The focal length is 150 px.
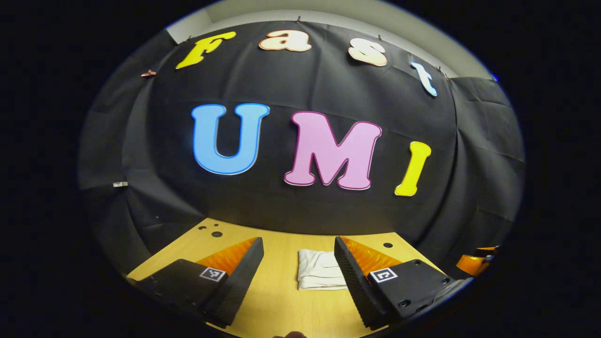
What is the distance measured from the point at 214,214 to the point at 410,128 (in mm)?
1037

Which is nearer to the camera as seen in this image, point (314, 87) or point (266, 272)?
point (266, 272)

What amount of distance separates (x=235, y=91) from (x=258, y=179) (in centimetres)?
40.3

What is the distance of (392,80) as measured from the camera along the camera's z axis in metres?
0.43

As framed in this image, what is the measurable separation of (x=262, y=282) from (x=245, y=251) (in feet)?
1.33

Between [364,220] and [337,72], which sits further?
[364,220]

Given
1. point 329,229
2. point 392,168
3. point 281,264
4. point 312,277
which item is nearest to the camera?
point 312,277

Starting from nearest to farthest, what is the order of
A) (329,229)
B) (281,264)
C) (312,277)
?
(312,277), (281,264), (329,229)

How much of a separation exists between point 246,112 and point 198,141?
0.799ft

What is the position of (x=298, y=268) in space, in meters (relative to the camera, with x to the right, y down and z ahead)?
(-0.007, 0.400, 0.443)

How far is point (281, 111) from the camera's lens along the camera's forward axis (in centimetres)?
49.1

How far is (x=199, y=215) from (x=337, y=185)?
74.4 cm

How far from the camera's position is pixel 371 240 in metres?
0.64

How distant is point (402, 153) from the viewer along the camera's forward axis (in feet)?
1.74

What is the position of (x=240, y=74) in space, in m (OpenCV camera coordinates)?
(-0.233, -0.435, 0.438)

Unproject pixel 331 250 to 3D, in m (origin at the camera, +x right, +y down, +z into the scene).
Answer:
(0.137, 0.394, 0.570)

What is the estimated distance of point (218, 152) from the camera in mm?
522

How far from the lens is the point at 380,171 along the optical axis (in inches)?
21.72

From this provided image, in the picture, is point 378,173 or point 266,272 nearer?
point 266,272

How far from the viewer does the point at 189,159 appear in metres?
0.53

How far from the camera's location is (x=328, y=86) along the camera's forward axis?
0.46 m

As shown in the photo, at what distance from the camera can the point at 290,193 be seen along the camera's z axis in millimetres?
583

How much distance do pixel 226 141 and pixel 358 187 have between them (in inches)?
21.86
